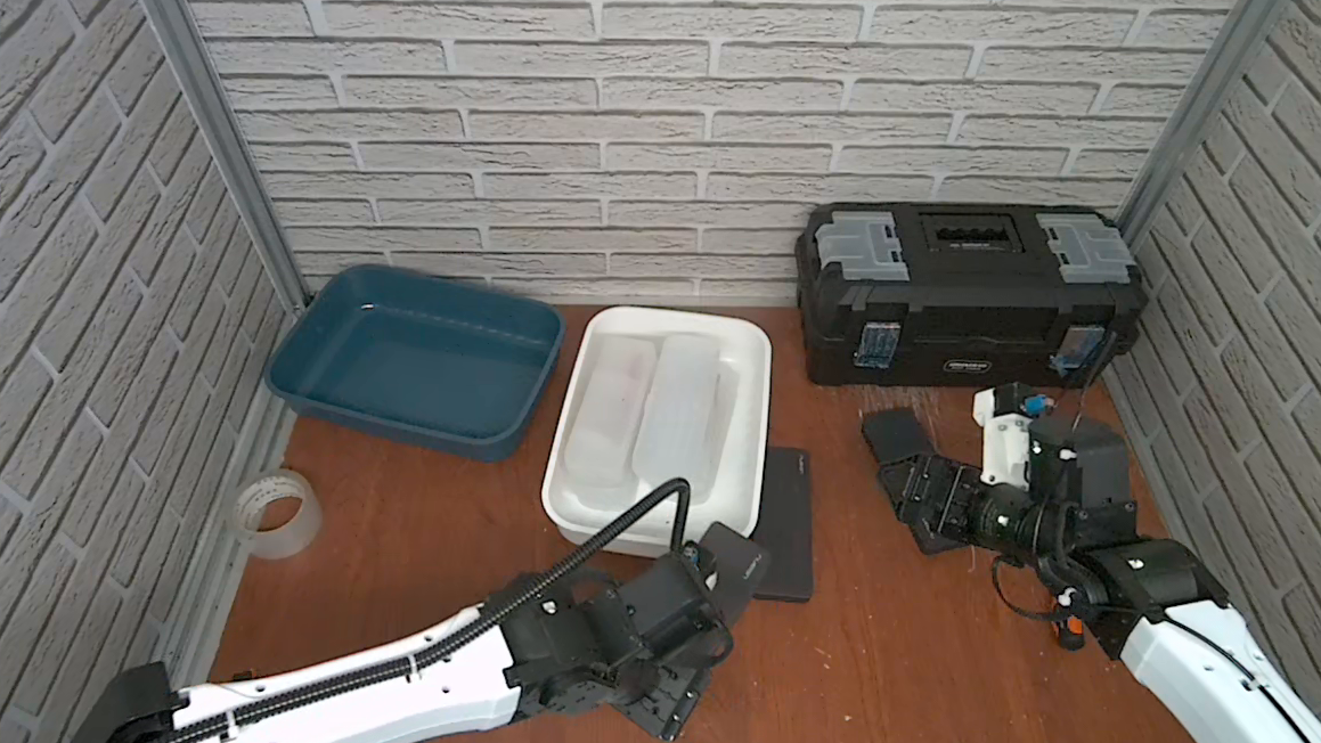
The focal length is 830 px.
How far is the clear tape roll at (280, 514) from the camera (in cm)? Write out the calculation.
Edges: (280, 467), (280, 561)
Actual size ≈ 11.0 cm
Apparent size = 561 − 467 = 94 px
Depth = focal length × actual size / apparent size = 830 × 11.0 / 94 = 97.1 cm
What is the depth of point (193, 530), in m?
1.01
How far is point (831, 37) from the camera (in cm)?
96.0
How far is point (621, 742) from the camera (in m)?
0.84
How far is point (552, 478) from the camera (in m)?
0.96
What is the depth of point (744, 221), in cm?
117.1
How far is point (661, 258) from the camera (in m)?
1.22
